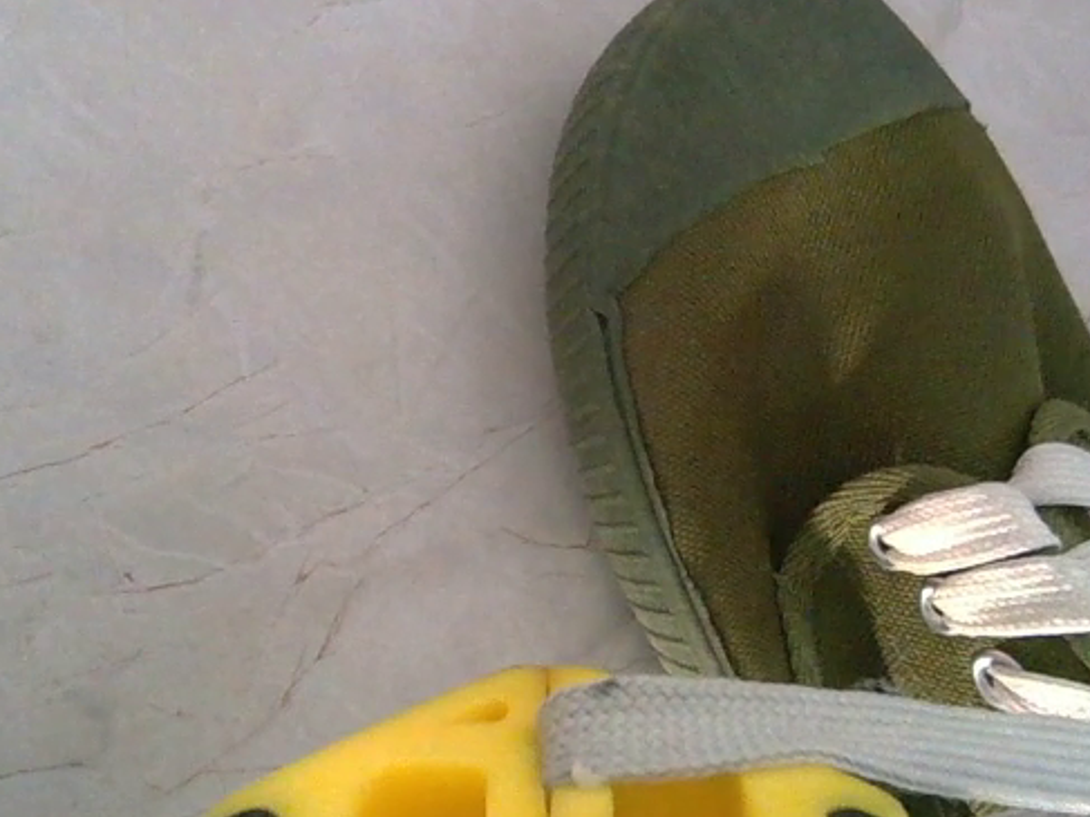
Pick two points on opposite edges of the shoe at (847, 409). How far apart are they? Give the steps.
True size: about 9.4 cm
Edges: (596, 534), (1071, 298)
Apparent size = sqrt((1071 - 596)^2 + (534 - 298)^2) = 530 px
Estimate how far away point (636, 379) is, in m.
0.132
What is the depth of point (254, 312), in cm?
14.2
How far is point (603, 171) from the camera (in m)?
0.138
